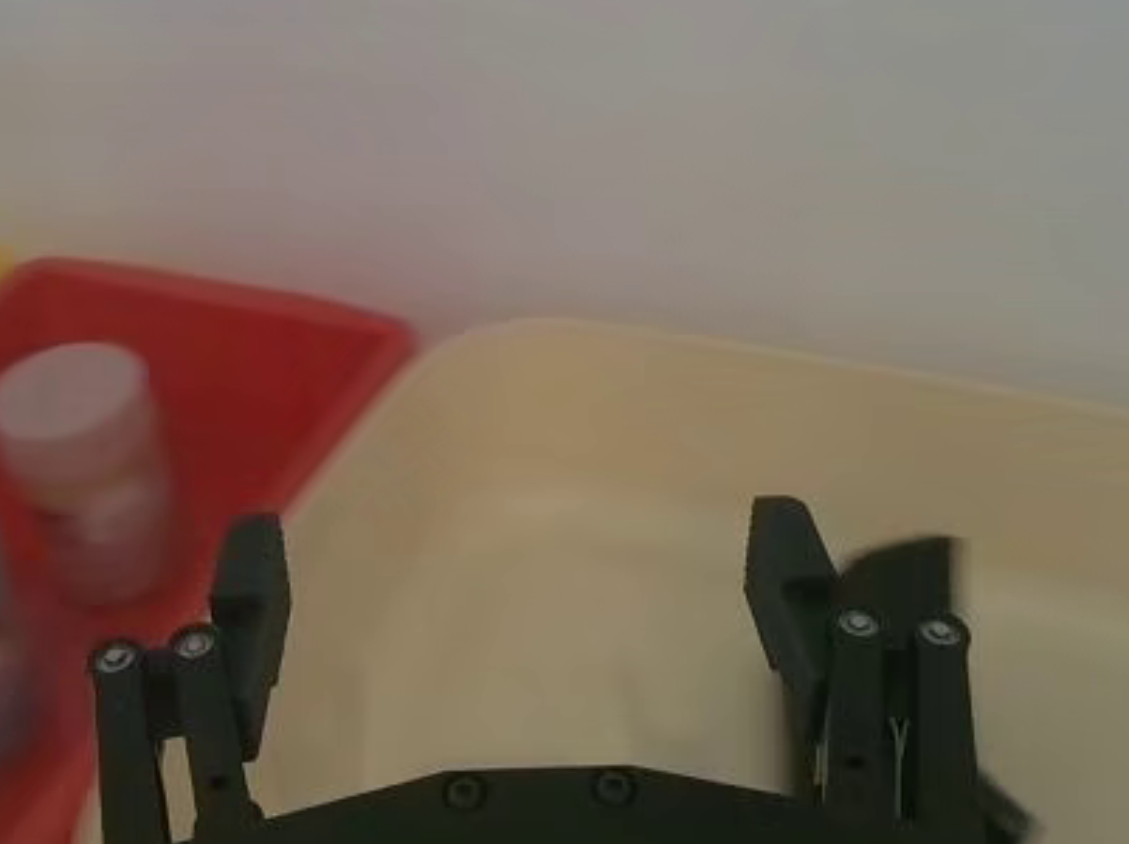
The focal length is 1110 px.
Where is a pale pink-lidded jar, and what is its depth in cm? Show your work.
Position in the image: (74, 414)
Edge pixels: (54, 347), (112, 599)
Apparent span = √((112 − 54)² + (599 − 347)²) = 259 px
Actual span ≈ 9.0 cm
Depth = focal length × actual span / apparent span = 1110 × 9.0 / 259 = 38.6 cm
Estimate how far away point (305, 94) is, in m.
0.455
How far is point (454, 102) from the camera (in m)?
0.435
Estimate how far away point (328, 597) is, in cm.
34.8
